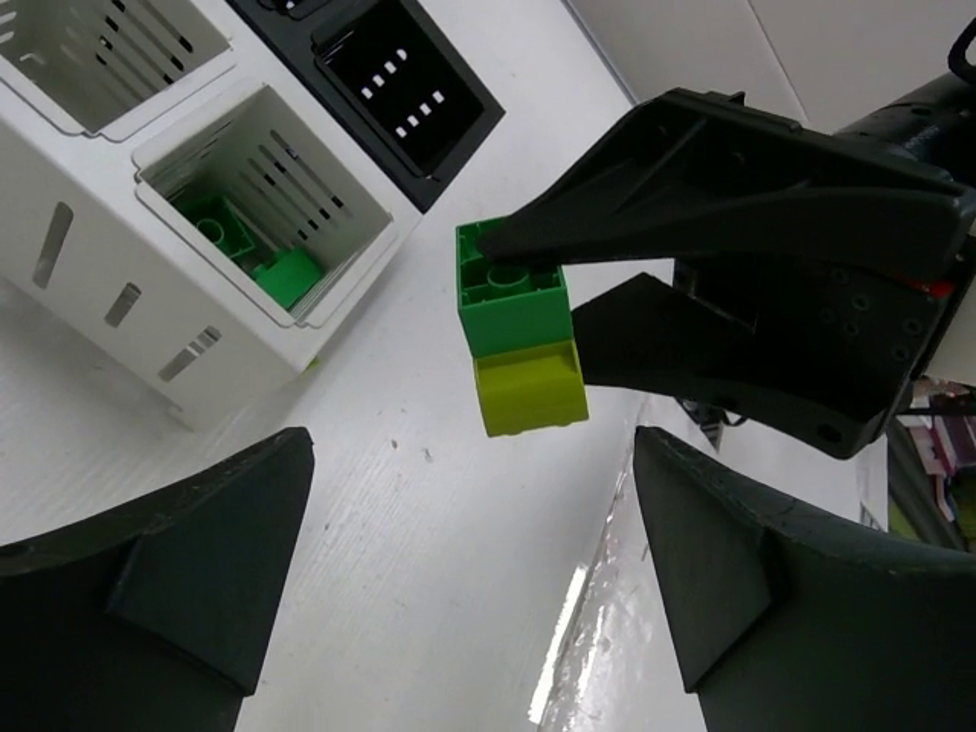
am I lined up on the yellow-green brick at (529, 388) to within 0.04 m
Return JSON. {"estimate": true}
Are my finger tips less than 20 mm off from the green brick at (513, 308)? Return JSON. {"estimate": false}
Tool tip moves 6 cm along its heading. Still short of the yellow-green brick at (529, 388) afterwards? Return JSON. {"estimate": false}
